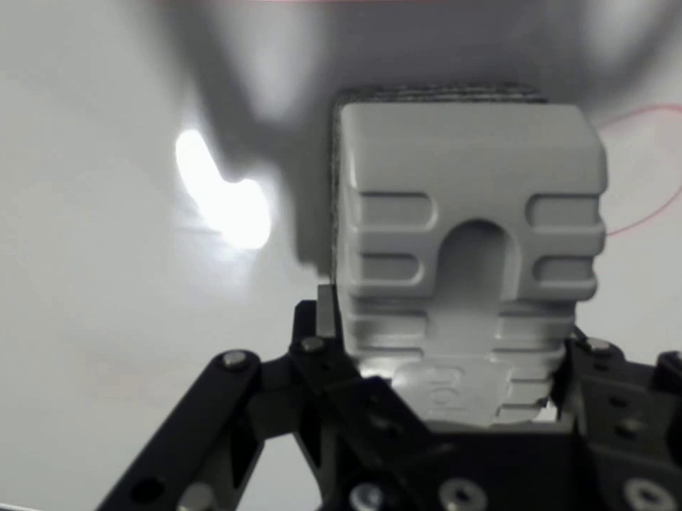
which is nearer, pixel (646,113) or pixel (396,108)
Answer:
pixel (396,108)
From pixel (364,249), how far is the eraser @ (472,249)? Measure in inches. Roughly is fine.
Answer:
1 inch
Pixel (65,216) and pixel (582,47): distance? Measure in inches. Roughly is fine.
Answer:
6 inches
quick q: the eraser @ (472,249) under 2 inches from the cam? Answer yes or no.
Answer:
no
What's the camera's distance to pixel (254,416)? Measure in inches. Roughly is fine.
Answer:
4 inches
